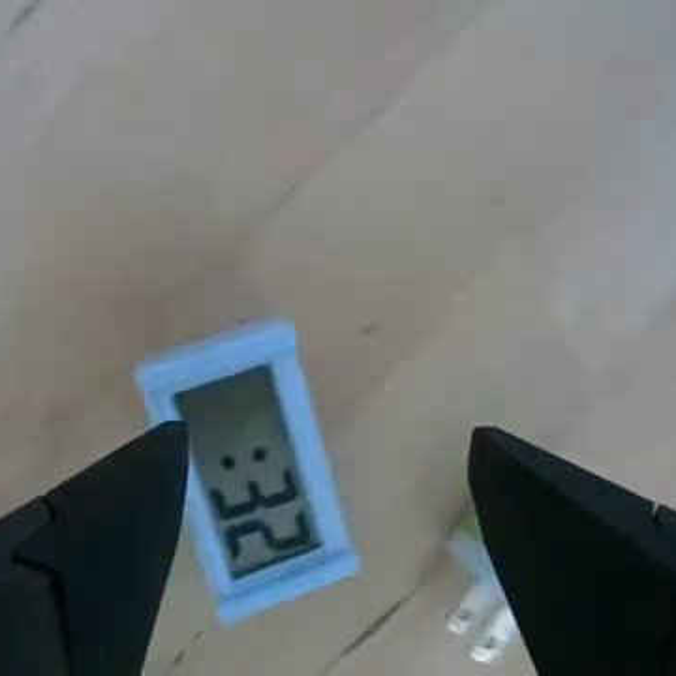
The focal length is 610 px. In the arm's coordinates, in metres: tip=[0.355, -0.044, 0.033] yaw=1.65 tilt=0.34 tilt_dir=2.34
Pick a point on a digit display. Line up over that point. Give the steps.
Digit display: at (241, 449)
Where the gripper would land: (279, 411)
Gap right in the image ~ -0.010 m
Gap up in the image ~ -0.008 m
Image right, in the arm's axes = (cos(yaw), sin(yaw)) = (cos(1.65), sin(1.65)) = (-0.079, 0.997)
Image up, in the arm's axes = (-sin(yaw), cos(yaw)) = (-0.997, -0.079)
Move = gap right * image right + gap up * image up = -0.010 * (-0.079, 0.997) + (-0.008) * (-0.997, -0.079) = (0.009, -0.009) m
Target = tip + move = (0.355, -0.044) + (0.009, -0.009) = (0.364, -0.053) m
Distance to move = sqrt(0.009**2 + (-0.009)**2) = 0.013 m
Already lined up (within 0.02 m)? 0.013 < 0.02, so yes
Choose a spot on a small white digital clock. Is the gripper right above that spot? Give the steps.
Small white digital clock: at (224, 384)
Where the gripper would land: (279, 411)
Gap right in the image ~ -0.012 m
Gap up in the image ~ 0.007 m
Image right, in the arm's axes = (cos(yaw), sin(yaw)) = (cos(1.65), sin(1.65)) = (-0.079, 0.997)
Image up, in the arm's axes = (-sin(yaw), cos(yaw)) = (-0.997, -0.079)
Move = gap right * image right + gap up * image up = -0.012 * (-0.079, 0.997) + 0.007 * (-0.997, -0.079) = (-0.006, -0.013) m
Target = tip + move = (0.355, -0.044) + (-0.006, -0.013) = (0.349, -0.057) m
Distance to move = sqrt((-0.006)**2 + (-0.013)**2) = 0.014 m
Lined up (within 0.02 m)? 0.014 < 0.02, so yes
